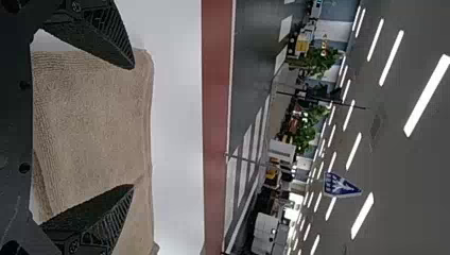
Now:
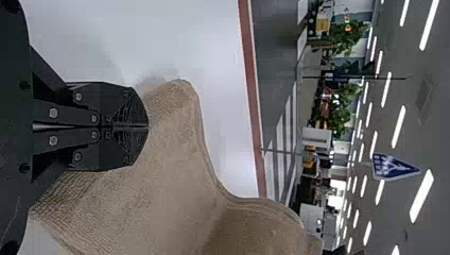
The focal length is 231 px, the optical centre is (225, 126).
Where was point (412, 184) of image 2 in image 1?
[357, 204]
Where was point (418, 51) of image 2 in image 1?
[378, 86]
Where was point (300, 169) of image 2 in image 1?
[263, 179]
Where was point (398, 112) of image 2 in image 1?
[355, 137]
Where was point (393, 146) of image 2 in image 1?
[347, 167]
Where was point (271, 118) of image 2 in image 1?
[240, 126]
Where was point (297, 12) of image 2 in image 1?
[280, 30]
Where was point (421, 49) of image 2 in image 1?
[380, 85]
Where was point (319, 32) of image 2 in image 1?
[298, 52]
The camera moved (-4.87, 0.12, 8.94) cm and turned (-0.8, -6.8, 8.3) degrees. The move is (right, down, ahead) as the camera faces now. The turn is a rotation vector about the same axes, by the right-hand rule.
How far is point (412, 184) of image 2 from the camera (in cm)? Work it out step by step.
Same point in image 1: (357, 204)
Lens distortion: small
With the camera's turn undone = (357, 204) rotated by (0.8, 6.8, -8.3) degrees = (406, 183)
Parallax in x = 406 − 412 = -6 px, too small to triangulate
Depth ≈ 464.6 cm
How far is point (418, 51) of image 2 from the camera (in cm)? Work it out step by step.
Same point in image 1: (378, 86)
Lens distortion: small
With the camera's turn undone = (378, 86) rotated by (0.8, 6.8, -8.3) degrees = (413, 53)
Parallax in x = 413 − 418 = -5 px, too small to triangulate
Depth ≈ 515.9 cm
